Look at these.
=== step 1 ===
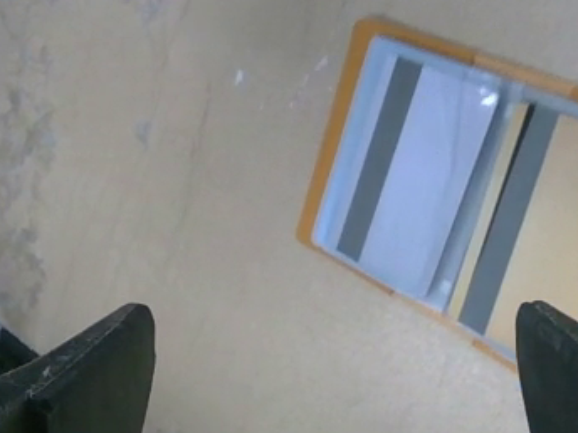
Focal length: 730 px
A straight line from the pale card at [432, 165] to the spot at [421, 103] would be 25 mm long.
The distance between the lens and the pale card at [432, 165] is 282 mm.
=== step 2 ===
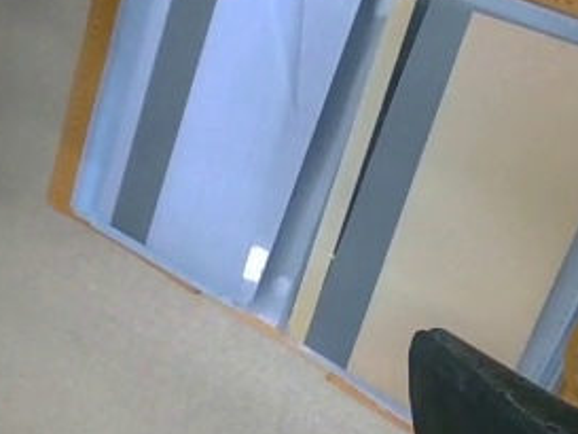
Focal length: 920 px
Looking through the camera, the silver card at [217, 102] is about 227 mm away.
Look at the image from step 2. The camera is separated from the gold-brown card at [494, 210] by 193 mm.
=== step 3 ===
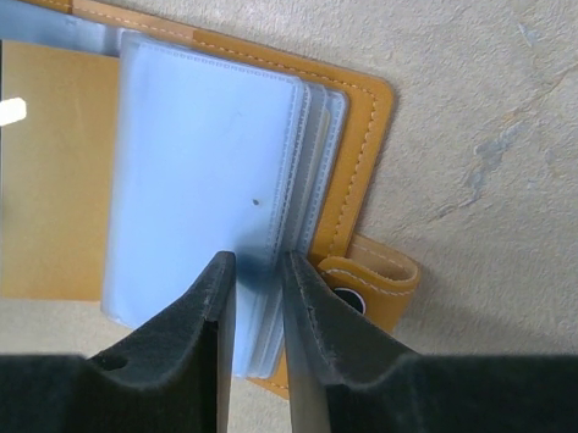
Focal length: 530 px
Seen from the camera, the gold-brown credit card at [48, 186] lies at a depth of 158 mm.
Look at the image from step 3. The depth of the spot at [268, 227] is 144 mm.
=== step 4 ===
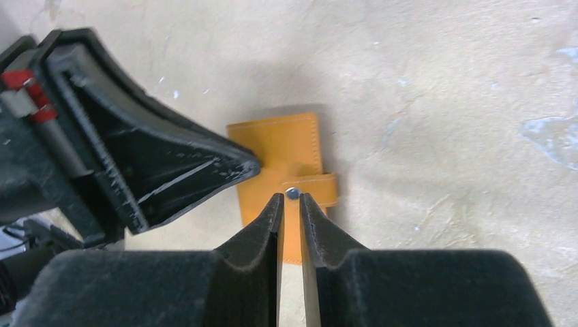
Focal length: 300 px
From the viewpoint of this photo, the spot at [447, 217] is 175 mm away.
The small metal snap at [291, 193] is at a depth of 202 mm.
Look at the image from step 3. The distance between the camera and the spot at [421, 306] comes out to 148 mm.
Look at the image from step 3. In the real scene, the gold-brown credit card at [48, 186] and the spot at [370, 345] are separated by 119 mm, point to point.
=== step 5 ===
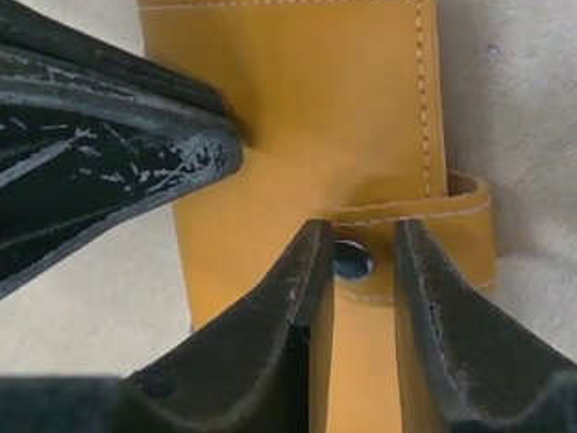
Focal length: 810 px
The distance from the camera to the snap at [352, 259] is 161 mm.
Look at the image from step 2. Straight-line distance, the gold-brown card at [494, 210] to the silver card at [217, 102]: 73 mm.
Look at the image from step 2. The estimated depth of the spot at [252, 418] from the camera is 249 mm.
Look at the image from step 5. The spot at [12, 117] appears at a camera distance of 138 mm.
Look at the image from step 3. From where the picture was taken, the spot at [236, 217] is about 147 mm away.
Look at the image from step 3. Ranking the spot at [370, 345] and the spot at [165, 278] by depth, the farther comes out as the spot at [165, 278].
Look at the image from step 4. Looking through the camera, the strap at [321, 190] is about 192 mm away.
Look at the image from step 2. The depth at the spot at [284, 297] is 226 mm.
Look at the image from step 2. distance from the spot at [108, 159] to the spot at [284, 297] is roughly 63 mm
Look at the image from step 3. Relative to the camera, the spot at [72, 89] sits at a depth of 149 mm.
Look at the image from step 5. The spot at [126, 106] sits 145 mm from the camera.
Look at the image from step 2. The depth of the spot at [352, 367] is 216 mm.
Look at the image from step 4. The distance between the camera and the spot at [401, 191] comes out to 185 mm.
